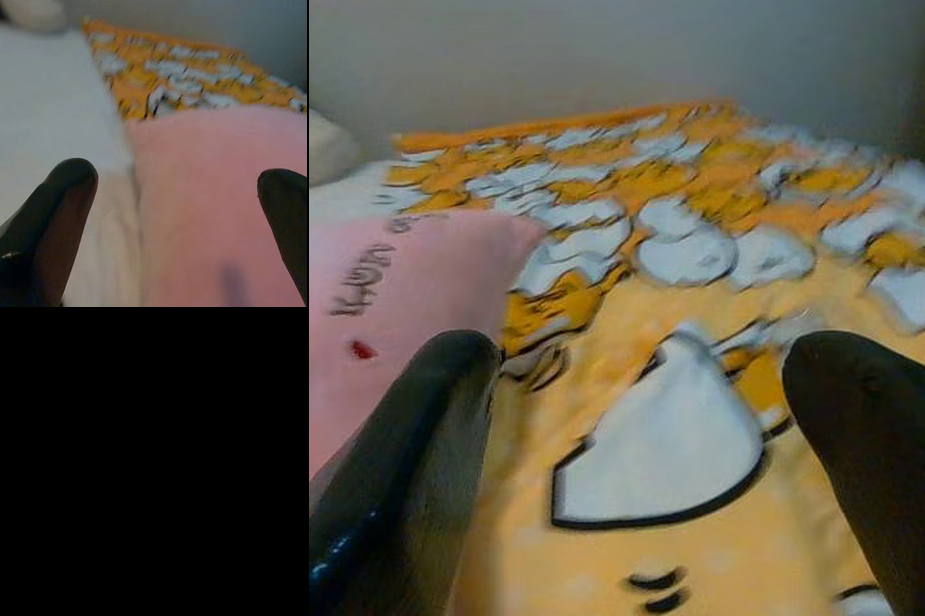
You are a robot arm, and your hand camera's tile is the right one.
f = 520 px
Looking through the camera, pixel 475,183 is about 85.7 cm away.
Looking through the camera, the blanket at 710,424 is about 26.4 cm away.
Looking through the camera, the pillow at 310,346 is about 19.8 cm away.
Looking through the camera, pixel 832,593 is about 22.1 cm away.
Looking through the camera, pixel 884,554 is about 7.6 cm away.
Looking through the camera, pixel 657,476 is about 24.5 cm away.
